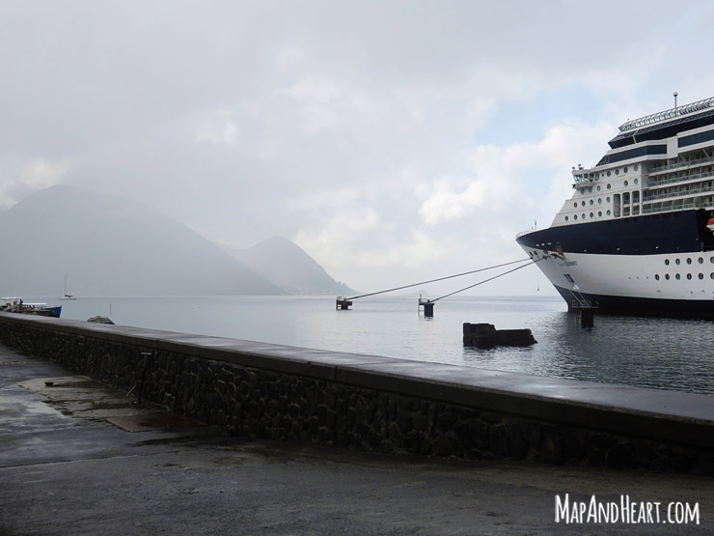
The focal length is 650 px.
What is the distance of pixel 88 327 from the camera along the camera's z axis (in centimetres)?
1343

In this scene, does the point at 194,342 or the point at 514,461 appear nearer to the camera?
the point at 514,461

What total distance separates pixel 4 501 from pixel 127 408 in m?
4.99

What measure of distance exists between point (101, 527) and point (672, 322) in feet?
233

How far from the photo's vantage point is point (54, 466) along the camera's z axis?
5.97 meters

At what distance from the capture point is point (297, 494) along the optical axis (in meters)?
4.67

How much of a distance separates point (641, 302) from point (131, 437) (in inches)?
2653

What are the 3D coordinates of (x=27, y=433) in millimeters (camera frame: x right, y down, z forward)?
(-3898, 1952, 7688)

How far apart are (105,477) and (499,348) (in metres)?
49.1

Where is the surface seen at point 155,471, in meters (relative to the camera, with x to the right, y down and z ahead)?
(-1.78, 1.80, 5.74)

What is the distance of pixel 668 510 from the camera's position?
3701 millimetres

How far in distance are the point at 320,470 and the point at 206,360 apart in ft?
12.3

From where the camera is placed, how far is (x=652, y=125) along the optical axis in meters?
71.2

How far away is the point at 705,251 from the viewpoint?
60719mm

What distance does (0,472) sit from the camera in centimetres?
579

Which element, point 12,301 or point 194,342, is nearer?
point 194,342

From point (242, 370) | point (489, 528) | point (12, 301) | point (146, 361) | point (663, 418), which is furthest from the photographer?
point (12, 301)

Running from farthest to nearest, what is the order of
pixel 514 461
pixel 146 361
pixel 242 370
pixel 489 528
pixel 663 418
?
pixel 146 361, pixel 242 370, pixel 514 461, pixel 663 418, pixel 489 528

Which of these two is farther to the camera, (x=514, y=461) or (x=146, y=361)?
(x=146, y=361)

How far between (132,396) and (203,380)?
228cm

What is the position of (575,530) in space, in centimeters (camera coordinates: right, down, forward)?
(118, 142, 351)

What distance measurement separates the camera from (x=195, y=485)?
202 inches

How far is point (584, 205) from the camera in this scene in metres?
74.0
